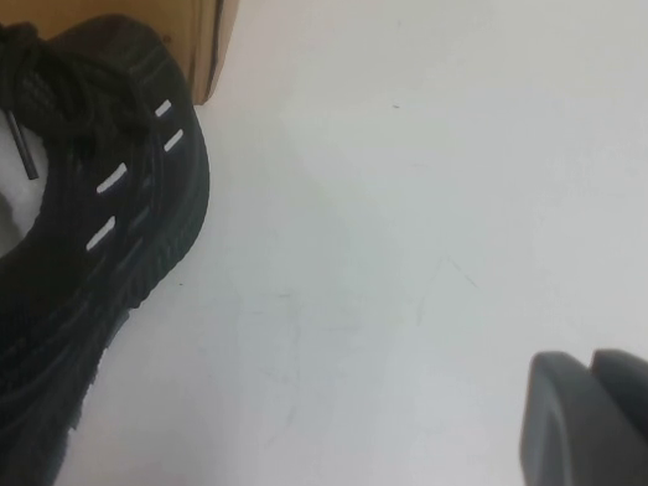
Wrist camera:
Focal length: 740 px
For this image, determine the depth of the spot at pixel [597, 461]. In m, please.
Its depth is about 0.089 m.
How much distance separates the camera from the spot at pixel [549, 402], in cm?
The spot at pixel [549, 402] sits about 10.8 cm away.
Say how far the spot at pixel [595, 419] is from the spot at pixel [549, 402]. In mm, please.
That's roughly 11 mm.
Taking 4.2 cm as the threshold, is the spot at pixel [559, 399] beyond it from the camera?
Yes.
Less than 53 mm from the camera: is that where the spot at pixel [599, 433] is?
No.
